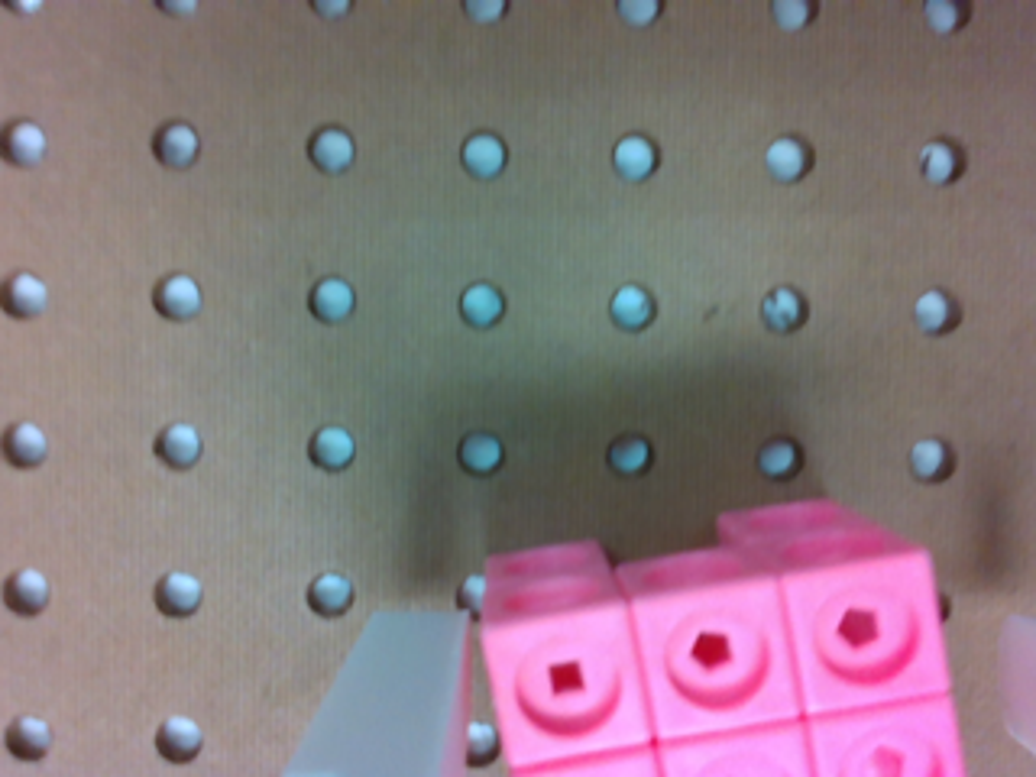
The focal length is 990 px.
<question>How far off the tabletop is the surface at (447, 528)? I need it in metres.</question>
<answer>approx. 0.000m</answer>
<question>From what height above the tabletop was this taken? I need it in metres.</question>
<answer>approx. 0.167m</answer>
